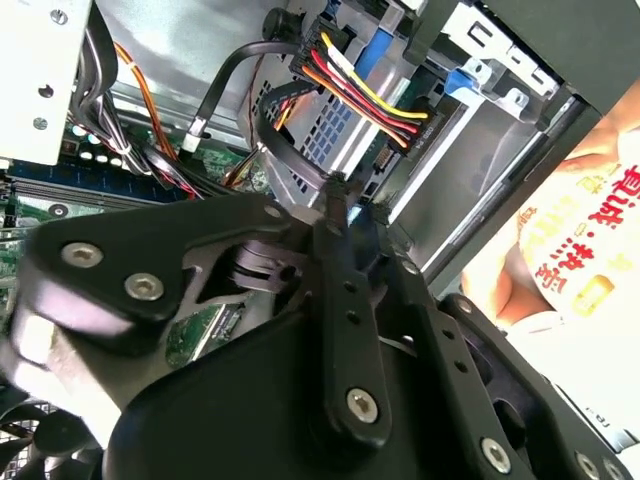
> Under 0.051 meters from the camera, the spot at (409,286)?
no
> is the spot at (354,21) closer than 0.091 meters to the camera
no
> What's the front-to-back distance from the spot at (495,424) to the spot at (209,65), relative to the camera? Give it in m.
approx. 0.203 meters
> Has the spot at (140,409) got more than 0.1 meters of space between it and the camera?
no
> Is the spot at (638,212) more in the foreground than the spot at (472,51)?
no
